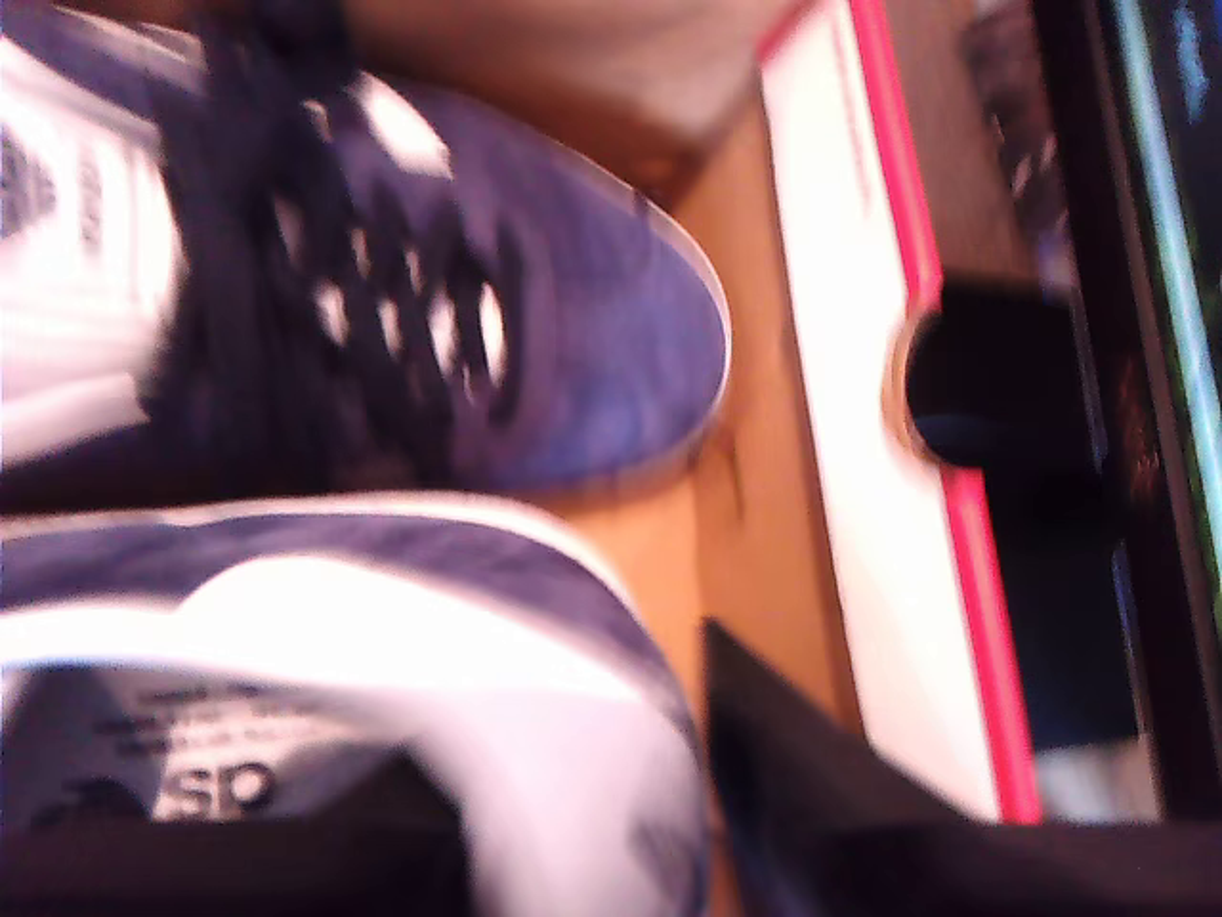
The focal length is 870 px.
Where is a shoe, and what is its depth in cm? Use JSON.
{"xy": [298, 276], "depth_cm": 15.8}
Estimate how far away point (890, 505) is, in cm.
19.7
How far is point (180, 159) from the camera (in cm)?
14.7
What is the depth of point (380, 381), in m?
0.171
